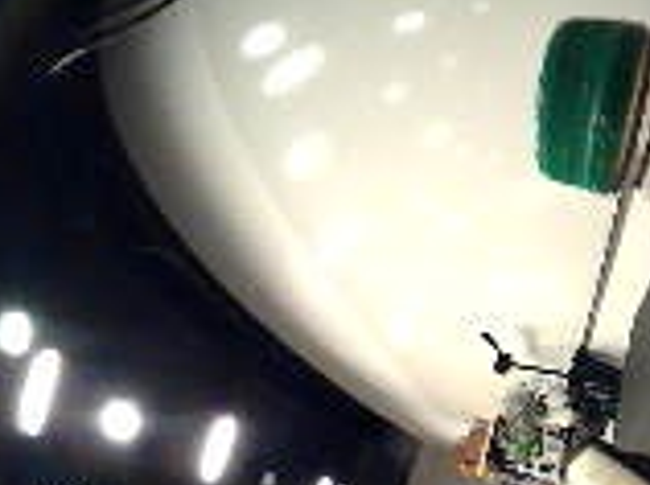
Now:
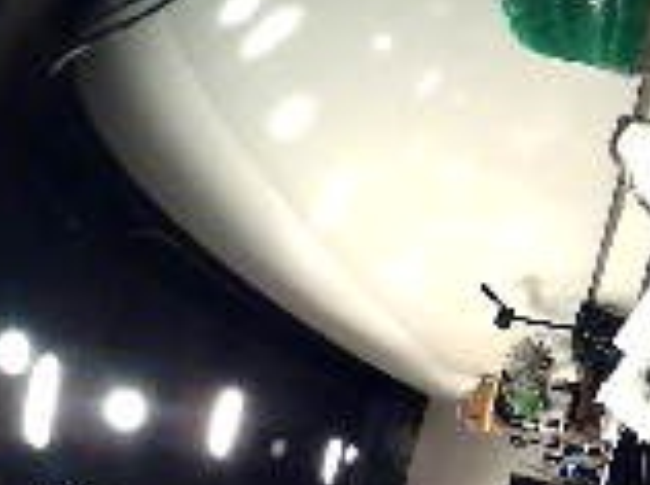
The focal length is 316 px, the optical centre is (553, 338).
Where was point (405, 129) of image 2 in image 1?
[419, 185]
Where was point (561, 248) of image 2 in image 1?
[558, 301]
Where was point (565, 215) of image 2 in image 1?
[561, 269]
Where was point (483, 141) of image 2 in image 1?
[490, 201]
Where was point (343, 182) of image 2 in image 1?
[357, 228]
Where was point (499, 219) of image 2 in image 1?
[501, 271]
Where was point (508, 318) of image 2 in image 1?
[505, 363]
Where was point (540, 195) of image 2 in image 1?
[540, 251]
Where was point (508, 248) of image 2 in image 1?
[505, 295]
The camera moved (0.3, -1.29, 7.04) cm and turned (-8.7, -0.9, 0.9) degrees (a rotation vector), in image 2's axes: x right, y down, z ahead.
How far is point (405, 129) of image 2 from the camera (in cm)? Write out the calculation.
In image 1: (419, 185)
Lens distortion: too large to triangulate
Depth by eye ≈ 67.6 cm
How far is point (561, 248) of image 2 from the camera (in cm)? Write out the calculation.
In image 1: (558, 301)
Lens distortion: small
Corrected for the turn = (558, 301) rotated by (8.7, 0.9, -0.9) degrees = (562, 251)
Parallax in y = 251 - 248 = 3 px, too small to triangulate
Depth by eye ≈ 101.6 cm
